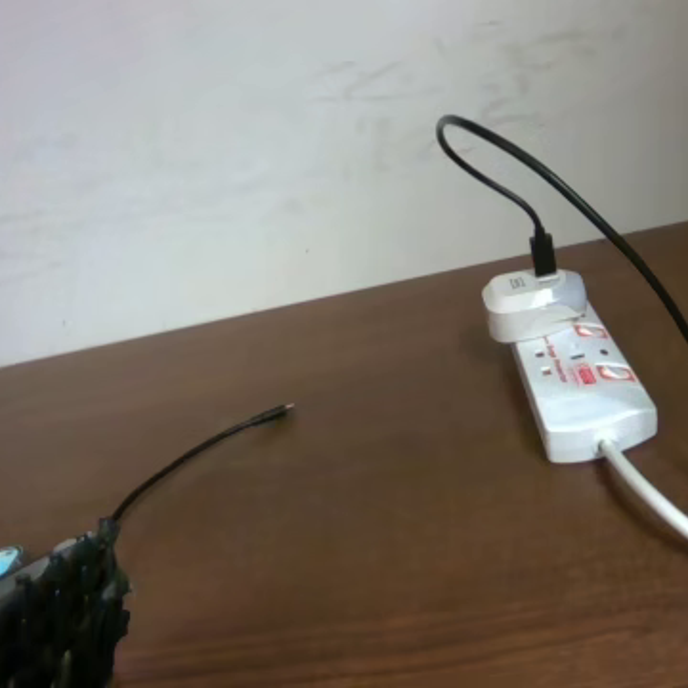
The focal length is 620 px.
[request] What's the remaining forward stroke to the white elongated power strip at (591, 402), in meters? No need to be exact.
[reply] 0.24 m.
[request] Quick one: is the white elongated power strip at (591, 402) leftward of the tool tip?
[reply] No.
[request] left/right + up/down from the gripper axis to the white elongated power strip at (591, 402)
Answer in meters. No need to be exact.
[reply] 0.09 m to the right, 0.11 m down.
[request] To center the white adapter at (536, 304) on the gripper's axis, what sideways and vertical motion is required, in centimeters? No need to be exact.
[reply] 7 cm to the right, 8 cm down.
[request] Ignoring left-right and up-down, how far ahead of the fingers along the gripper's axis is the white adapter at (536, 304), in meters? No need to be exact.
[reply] 0.32 m.
